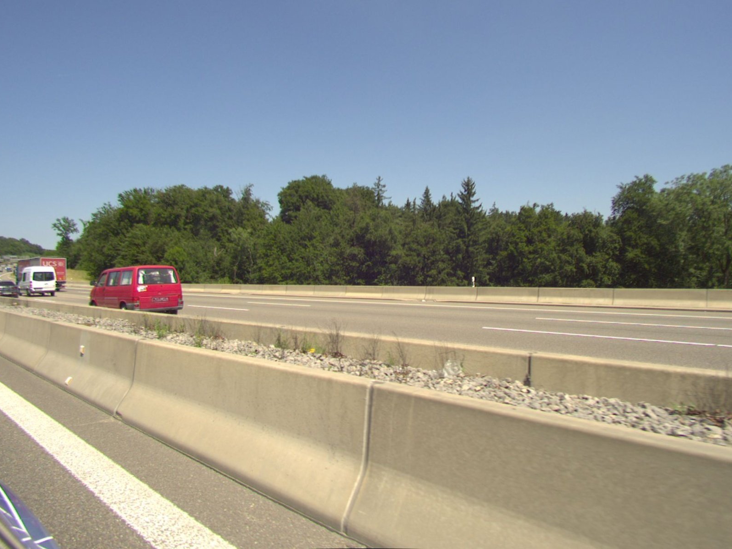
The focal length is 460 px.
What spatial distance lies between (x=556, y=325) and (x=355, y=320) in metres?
6.46

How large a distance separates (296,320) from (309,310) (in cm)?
491

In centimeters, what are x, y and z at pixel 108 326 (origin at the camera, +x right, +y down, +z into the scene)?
(-526, 104, 935)

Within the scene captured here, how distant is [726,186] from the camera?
207 ft

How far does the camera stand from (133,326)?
30.7 ft

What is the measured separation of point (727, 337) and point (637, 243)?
70694 mm

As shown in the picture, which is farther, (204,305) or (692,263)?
(692,263)

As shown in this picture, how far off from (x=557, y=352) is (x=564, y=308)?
12948mm

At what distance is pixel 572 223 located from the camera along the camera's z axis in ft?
249

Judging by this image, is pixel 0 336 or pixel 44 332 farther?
pixel 0 336

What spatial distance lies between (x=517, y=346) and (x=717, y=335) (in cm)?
534

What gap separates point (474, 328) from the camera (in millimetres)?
12917

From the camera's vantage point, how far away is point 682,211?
210ft

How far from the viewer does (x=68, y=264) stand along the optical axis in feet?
171

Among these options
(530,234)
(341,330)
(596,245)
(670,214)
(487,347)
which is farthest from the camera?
(530,234)

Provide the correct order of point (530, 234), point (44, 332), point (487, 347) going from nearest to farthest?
point (44, 332) < point (487, 347) < point (530, 234)

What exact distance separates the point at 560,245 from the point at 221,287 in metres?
73.8

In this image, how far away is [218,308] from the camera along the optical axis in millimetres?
14210

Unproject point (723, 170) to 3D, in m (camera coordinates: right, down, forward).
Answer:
(52.80, -14.84, 67.09)

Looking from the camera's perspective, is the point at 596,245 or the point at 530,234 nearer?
the point at 596,245

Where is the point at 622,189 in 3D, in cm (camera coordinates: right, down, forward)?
(4237, -1363, 7510)

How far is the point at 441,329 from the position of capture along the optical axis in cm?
1294

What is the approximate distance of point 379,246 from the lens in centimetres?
7887
